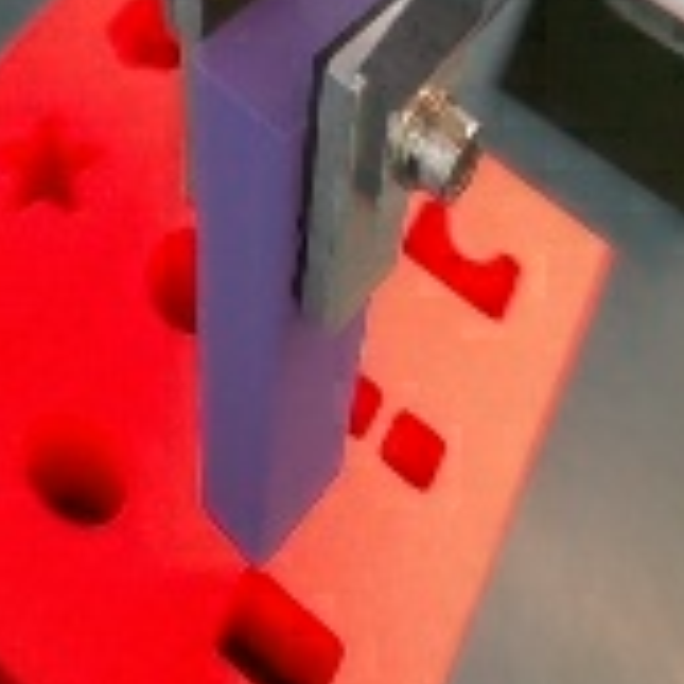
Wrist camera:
Measured from the camera, the closer of pixel (591, 384) and pixel (209, 532) is pixel (209, 532).
Going straight from pixel (437, 623) to pixel (251, 352) covers 0.136 metres.
For pixel (273, 288) versus pixel (437, 623), the deeper object is pixel (437, 623).
From the lens, pixel (543, 511) is about 0.345 metres away.
The distance between the lens and pixel (251, 352) is 0.148 metres.
Seen from the camera, pixel (124, 458) lies at a depth of 0.258 metres.
